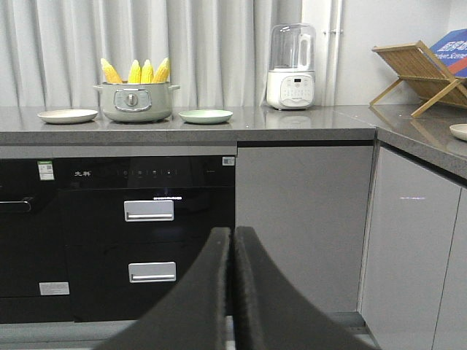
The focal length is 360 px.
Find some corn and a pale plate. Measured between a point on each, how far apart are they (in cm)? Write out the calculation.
Corn: pixel (163, 72), depth: about 128.2 cm
Pale plate: pixel (213, 114), depth: about 135.9 cm
Difference in the image plane: about 22.2 cm
Depth difference = 135.9 - 128.2 = 7.7 cm
Straight-line distance = sqrt(difference in the image plane^2 + depth difference^2) = sqrt(22.2^2 + 7.7^2) = 23.5 cm
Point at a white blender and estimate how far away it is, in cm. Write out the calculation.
Position in the image: (290, 74)
Edge pixels: (289, 109), (292, 24)
Span in pixels = sqrt((292 - 289)^2 + (109 - 24)^2) = 85 px
Actual span: about 36.2 cm
Depth = focal length * actual span / span in pixels = 360 * 36.2 / 85 = 153.3 cm
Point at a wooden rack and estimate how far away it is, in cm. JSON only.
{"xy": [417, 67], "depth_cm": 145.2}
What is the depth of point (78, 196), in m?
1.208
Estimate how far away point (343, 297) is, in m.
1.376
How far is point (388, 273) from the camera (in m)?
1.143
